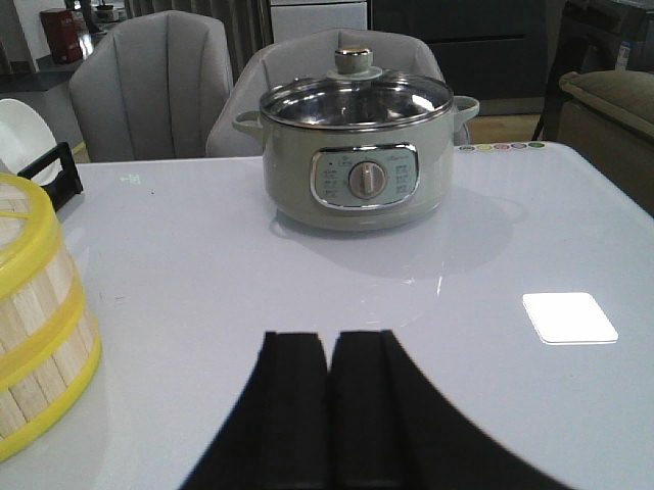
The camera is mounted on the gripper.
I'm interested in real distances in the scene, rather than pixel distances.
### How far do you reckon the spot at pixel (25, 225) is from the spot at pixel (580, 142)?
Approx. 156 cm

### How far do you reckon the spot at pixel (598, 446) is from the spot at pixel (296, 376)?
Approx. 34 cm

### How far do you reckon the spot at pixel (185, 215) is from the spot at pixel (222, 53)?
Approx. 84 cm

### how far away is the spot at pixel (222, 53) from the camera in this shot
Approx. 139 cm

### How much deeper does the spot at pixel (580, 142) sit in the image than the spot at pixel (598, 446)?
Approx. 119 cm

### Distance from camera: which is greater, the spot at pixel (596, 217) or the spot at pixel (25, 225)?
The spot at pixel (596, 217)

